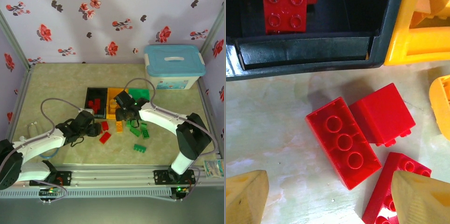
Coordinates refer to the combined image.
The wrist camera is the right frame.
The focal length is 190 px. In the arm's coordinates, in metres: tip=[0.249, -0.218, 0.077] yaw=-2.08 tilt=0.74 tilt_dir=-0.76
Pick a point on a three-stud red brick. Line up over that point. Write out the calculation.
Three-stud red brick: pixel (343, 142)
Spot straight below the gripper: (312, 160)
Gap right in the picture ≈ 0.020 m
Gap up in the picture ≈ 0.015 m
Picture right, in the arm's axes = (cos(yaw), sin(yaw)) = (cos(-2.08), sin(-2.08)) = (-0.487, -0.873)
Picture up, in the arm's axes = (-sin(yaw), cos(yaw)) = (0.873, -0.487)
Move = gap right × picture right + gap up × picture up = 0.020 × (-0.487, -0.873) + 0.015 × (0.873, -0.487) = (0.003, -0.025) m
Goal = tip + move = (0.249, -0.218) + (0.003, -0.025) = (0.252, -0.243) m
Distance to move = √(0.003² + (-0.025)²) = 0.025 m
Lined up before the move (within 0.02 m)? 0.025 ≥ 0.02, so no
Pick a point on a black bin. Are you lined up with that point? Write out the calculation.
Black bin: pixel (304, 51)
Spot straight below the gripper: (312, 160)
Gap right in the picture ≈ -0.015 m
Gap up in the picture ≈ 0.075 m
Picture right, in the arm's axes = (cos(yaw), sin(yaw)) = (cos(-2.08), sin(-2.08)) = (-0.487, -0.873)
Picture up, in the arm's axes = (-sin(yaw), cos(yaw)) = (0.873, -0.487)
Move = gap right × picture right + gap up × picture up = -0.015 × (-0.487, -0.873) + 0.075 × (0.873, -0.487) = (0.073, -0.023) m
Goal = tip + move = (0.249, -0.218) + (0.073, -0.023) = (0.322, -0.241) m
Distance to move = √(0.073² + (-0.023)²) = 0.077 m
Lined up (within 0.02 m)? 0.077 ≥ 0.02, so no
